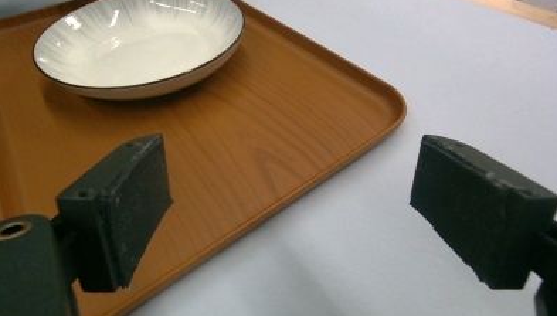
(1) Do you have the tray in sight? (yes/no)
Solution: Yes.
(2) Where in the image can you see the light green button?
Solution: Not found.
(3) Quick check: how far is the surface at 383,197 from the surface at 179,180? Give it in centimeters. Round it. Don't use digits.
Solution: Thirteen centimetres.
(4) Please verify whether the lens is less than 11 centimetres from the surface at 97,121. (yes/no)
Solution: No.
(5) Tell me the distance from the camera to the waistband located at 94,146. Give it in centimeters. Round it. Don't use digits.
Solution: Can't see any waistband.
